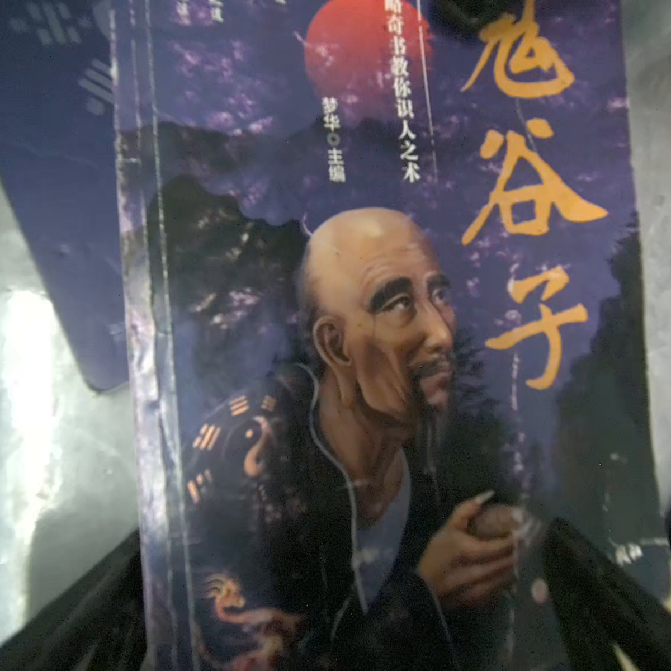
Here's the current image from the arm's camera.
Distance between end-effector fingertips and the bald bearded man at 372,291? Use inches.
2.3 inches
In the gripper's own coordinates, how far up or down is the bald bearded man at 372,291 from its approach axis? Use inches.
up by 2.2 inches
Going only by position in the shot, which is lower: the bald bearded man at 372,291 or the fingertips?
the fingertips
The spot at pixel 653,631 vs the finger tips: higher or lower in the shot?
lower
